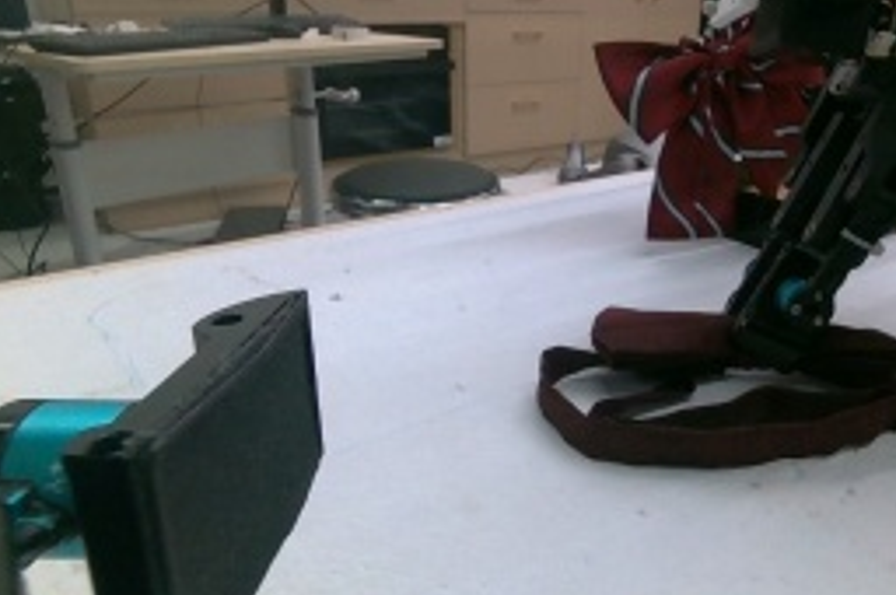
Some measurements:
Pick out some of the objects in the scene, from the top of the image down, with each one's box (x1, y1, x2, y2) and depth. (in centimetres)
wooden drawer cabinet: [466, 14, 581, 88], 290.4 cm
dark red striped bow: [595, 28, 822, 238], 40.6 cm
white desk: [10, 35, 441, 266], 142.3 cm
wooden drawer cabinet: [70, 77, 200, 119], 192.6 cm
wooden drawer cabinet: [466, 80, 578, 154], 310.7 cm
black round stool: [332, 158, 500, 217], 137.8 cm

